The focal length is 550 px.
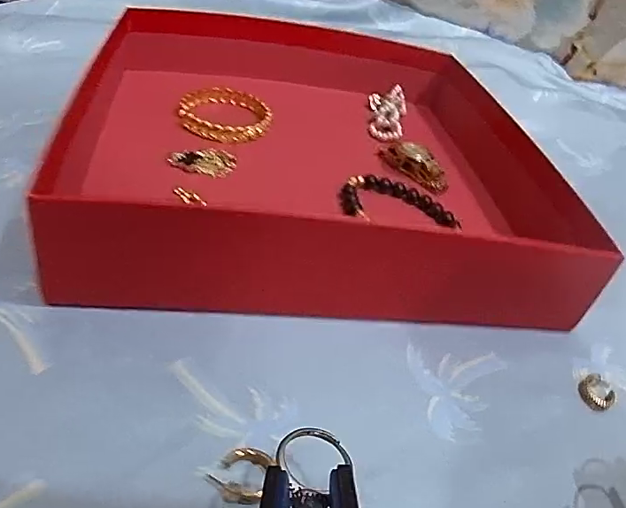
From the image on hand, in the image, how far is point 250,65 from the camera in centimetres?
37.4

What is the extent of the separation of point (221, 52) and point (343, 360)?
25.9 cm

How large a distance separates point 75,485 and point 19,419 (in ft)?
0.099

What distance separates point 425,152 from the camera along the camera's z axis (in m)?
0.318

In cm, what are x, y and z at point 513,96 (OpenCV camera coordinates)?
(16.9, -13.9, 43.2)

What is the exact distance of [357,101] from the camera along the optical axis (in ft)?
1.274

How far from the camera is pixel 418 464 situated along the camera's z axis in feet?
0.552

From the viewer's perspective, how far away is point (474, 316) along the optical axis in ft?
0.734

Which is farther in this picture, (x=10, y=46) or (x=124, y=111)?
(x=10, y=46)

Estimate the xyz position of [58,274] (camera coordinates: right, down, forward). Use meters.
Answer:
(-0.089, 0.005, 0.177)

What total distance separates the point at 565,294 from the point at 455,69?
22.1cm

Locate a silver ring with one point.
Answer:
(307, 463)

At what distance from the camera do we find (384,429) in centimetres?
17.7

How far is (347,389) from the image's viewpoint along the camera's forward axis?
7.38 inches

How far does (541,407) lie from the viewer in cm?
20.1

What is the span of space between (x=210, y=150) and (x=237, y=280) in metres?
0.121

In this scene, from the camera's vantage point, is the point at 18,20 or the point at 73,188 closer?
the point at 73,188

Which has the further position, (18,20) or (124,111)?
(18,20)
